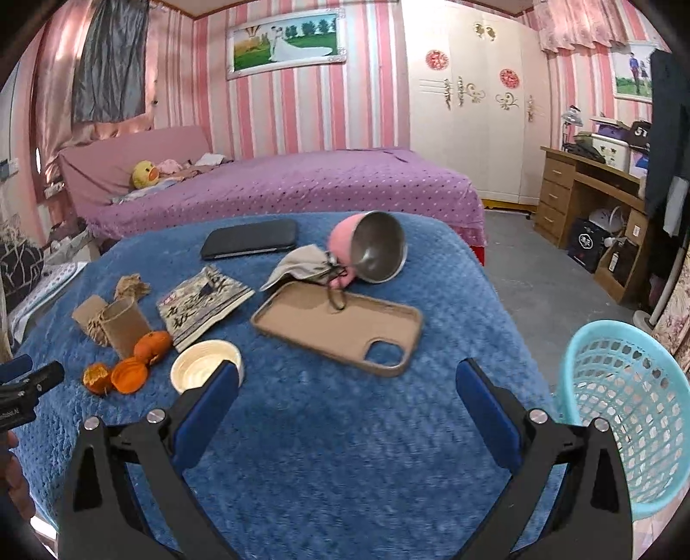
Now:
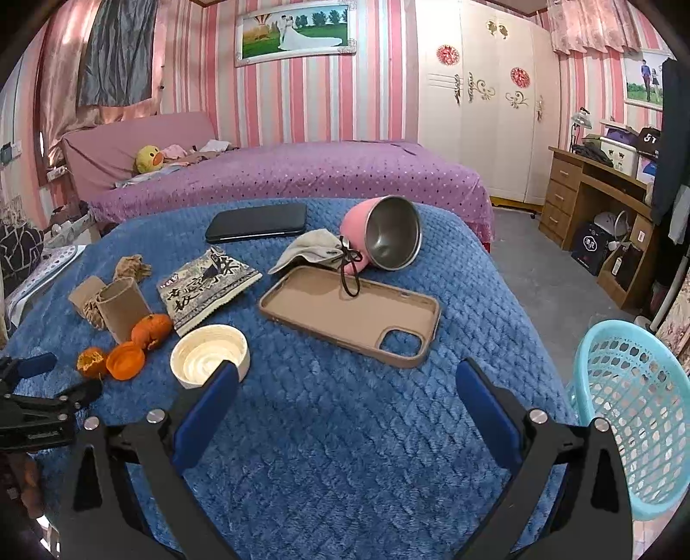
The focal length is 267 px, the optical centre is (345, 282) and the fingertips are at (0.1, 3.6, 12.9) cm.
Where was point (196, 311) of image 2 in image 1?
[193, 328]
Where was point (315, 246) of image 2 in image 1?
[303, 263]
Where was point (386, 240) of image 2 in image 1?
[372, 254]
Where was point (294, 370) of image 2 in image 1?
[284, 381]
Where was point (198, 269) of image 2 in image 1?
[194, 287]
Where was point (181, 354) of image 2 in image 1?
[181, 368]
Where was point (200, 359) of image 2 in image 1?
[198, 372]
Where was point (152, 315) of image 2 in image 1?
[153, 332]
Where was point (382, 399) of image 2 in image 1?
[365, 406]
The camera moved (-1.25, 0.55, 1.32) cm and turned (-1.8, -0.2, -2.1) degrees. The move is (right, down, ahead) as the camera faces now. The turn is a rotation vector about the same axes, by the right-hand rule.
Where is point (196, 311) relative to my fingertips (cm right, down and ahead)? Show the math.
In image 1: (193, 328)
Lens distortion: too large to triangulate
Estimated depth ≈ 21.2 cm
Right of the camera ≈ -13.5 cm
Down from the camera ≈ 2.6 cm
Offset = (right, down, depth) − fingertips = (-13.5, 2.6, 21.2) − (0.1, 3.6, 12.9) = (-13.6, -1.0, 8.3) cm
If I closed now, would that point be between the fingertips? no
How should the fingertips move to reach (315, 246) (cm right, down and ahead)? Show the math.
In image 1: (303, 263)
Lens distortion: small
Corrected for the turn = (303, 263) rotated by (1.8, 0.2, 2.1) degrees = (305, 253)
Parallax in x = 305 − 315 = -10 px
Pixels from centre = 305 − 345 = -40 px
Depth = (focal length × move right − pixels from centre × move ahead) ÷ parallax = (267 × (-1.25) − (-40) × 1.32) ÷ (-10) = (-333.75 − (-52.8)) ÷ (-10) = -280.95 ÷ (-10) = 28.1 cm
Right of the camera ≈ -3.3 cm
Down from the camera ≈ -3.9 cm
Offset = (right, down, depth) − fingertips = (-3.3, -3.9, 28.1) − (0.1, 3.6, 12.9) = (-3.4, -7.5, 15.2) cm
If I closed now, would that point be between the fingertips? no
